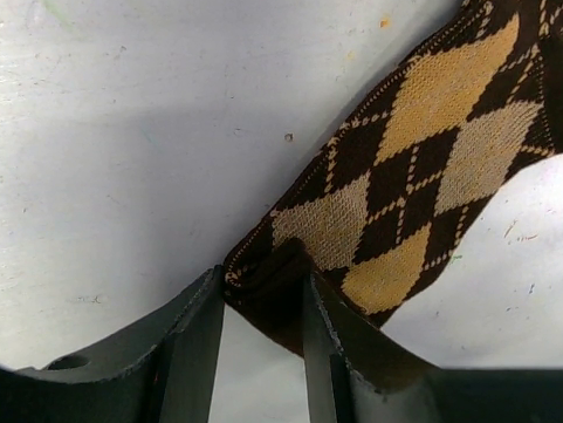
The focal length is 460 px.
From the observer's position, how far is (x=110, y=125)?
0.116 meters

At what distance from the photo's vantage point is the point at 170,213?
134 mm

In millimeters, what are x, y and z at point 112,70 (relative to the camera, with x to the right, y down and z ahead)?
(-41, -34, 111)

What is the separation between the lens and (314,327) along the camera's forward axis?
4.40 inches

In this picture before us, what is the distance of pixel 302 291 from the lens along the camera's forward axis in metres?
0.154

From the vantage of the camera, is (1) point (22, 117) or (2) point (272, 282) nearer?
(1) point (22, 117)

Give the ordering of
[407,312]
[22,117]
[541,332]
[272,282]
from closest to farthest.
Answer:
[22,117], [272,282], [407,312], [541,332]

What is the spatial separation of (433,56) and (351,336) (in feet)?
0.299

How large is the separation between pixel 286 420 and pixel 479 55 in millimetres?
165

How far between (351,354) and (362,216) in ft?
0.258

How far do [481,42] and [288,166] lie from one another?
0.228 feet

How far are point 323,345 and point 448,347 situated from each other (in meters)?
0.162

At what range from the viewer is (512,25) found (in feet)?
0.462

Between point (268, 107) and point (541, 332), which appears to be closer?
point (268, 107)

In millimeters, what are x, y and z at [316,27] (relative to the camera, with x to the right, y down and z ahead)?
(10, -50, 126)

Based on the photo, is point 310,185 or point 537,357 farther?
point 537,357

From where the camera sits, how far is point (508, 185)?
0.189 meters

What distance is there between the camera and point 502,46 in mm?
143

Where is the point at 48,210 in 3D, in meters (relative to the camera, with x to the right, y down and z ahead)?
(-0.061, 0.000, 0.119)

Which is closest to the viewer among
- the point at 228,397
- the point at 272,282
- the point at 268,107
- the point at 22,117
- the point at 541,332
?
the point at 22,117

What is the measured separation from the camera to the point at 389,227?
0.526 ft

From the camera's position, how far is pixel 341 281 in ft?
0.552

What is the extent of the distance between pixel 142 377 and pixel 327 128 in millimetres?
97
